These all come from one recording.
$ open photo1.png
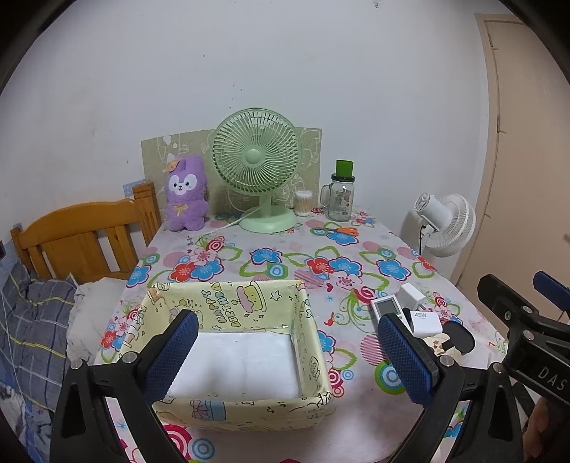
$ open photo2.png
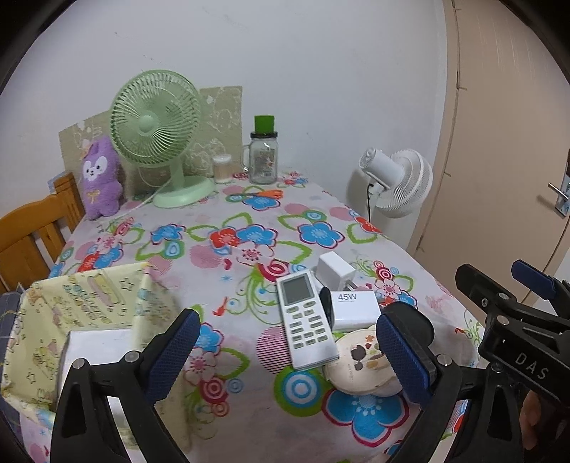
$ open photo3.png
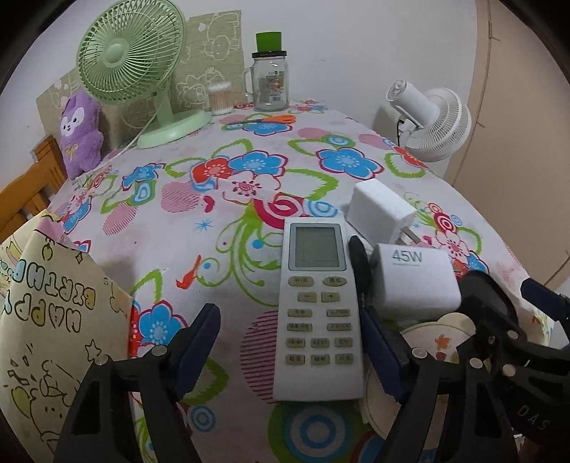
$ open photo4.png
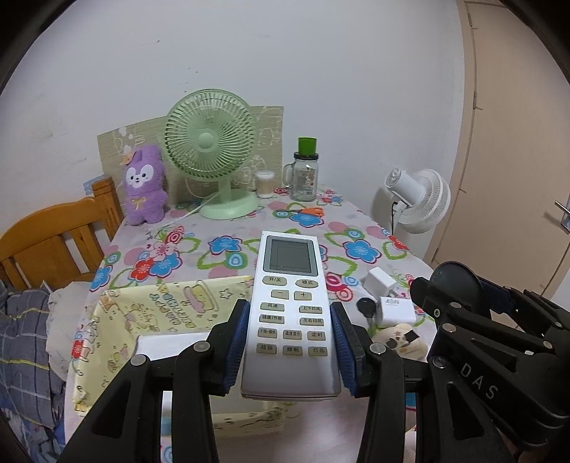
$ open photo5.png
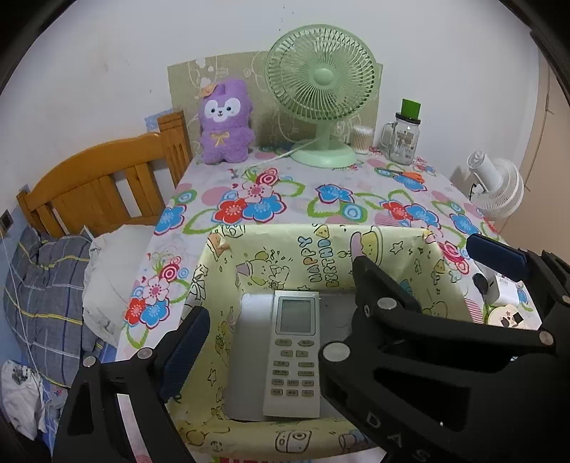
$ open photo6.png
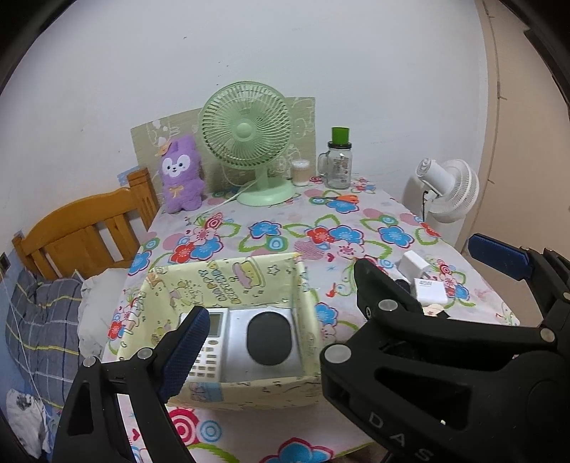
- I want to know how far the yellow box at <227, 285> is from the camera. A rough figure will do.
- 10 inches
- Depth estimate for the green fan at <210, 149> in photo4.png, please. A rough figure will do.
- 16 inches
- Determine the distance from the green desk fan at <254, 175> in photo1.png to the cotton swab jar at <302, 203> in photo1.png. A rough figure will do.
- 9 inches
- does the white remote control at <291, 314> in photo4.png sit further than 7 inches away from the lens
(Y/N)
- N
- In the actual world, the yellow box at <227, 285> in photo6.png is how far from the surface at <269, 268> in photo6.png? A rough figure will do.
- 2 inches
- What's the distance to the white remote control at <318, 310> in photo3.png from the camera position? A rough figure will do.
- 4 inches
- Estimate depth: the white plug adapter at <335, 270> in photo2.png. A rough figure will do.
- 10 inches
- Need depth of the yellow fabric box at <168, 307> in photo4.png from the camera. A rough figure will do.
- 9 inches
